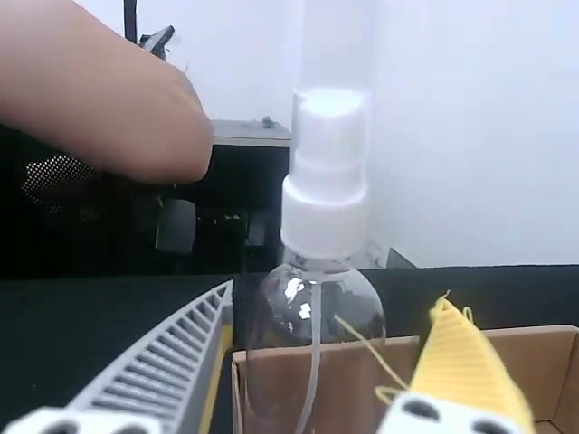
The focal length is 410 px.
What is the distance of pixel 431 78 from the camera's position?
0.98 metres

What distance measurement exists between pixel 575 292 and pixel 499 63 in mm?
560

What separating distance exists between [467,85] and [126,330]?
0.85m

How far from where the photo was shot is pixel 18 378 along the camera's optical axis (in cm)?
21.7

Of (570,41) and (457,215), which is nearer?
(570,41)

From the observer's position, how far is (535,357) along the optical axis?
17.1 centimetres

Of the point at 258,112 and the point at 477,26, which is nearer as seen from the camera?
the point at 477,26

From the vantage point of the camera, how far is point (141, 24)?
74.89 inches

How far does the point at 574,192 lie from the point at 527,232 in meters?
0.11

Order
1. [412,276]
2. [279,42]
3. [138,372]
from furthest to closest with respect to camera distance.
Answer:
[279,42]
[412,276]
[138,372]

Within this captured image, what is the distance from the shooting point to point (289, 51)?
6.404 feet

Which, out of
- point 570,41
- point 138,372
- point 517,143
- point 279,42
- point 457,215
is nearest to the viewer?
point 138,372

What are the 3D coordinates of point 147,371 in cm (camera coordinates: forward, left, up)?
(8.7, 2.7, -3.4)

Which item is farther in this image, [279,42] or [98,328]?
[279,42]

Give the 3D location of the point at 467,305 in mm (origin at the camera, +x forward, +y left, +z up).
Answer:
(336, -153, -76)

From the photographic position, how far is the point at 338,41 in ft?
4.69

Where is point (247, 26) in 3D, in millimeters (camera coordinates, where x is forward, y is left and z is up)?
(1945, 149, 870)

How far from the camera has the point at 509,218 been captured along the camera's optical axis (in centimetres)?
77.0

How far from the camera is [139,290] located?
313mm

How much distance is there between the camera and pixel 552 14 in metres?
0.67

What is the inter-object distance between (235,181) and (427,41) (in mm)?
775

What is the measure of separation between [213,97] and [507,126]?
1.51 m

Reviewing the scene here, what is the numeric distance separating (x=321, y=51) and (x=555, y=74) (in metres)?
1.00
